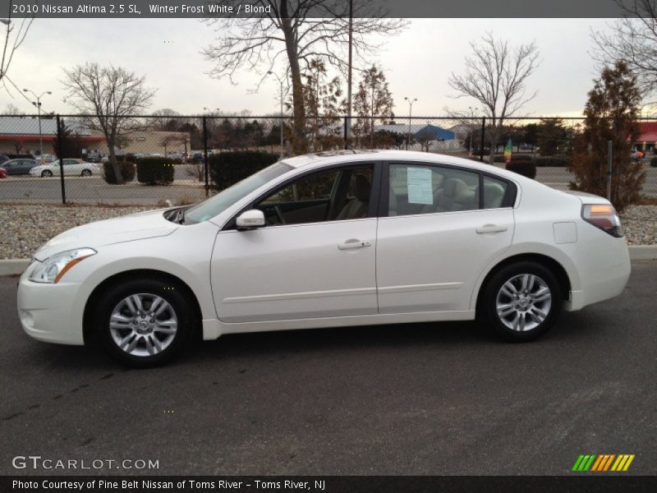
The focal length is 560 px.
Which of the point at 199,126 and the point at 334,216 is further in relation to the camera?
the point at 199,126

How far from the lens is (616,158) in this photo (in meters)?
10.4

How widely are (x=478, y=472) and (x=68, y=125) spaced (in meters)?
27.9

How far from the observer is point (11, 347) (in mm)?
4715

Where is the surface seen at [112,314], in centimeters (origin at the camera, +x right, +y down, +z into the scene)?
(-158, 50, 411)

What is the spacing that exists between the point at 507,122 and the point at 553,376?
2540 cm

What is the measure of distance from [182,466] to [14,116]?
11.9 metres

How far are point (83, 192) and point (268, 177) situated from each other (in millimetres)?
19188

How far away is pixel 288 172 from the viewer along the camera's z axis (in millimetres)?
4516

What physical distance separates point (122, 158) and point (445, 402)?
2971 cm

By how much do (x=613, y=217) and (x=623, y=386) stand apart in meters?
1.61

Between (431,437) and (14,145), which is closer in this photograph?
(431,437)

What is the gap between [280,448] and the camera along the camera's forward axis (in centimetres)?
310

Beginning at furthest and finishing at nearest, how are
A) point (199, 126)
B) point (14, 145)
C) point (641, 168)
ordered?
point (14, 145)
point (199, 126)
point (641, 168)

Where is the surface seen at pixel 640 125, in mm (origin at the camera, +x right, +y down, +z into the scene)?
(5789, -2250, 10406)

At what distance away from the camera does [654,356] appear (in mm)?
4426

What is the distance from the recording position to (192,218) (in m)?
4.59

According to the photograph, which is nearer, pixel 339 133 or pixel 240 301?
pixel 240 301

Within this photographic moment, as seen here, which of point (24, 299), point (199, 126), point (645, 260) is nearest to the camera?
point (24, 299)

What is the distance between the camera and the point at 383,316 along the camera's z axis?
4480mm

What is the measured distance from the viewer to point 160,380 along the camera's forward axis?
13.3ft

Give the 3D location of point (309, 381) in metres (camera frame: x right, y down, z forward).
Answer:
(-0.14, 0.97, 4.01)

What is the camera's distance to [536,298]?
4645mm
